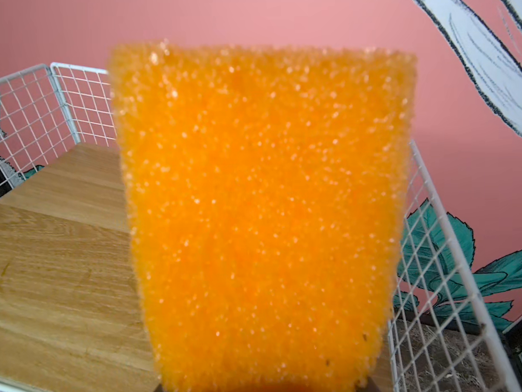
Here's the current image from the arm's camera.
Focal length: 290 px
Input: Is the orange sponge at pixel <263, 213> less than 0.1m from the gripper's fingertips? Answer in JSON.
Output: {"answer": true}
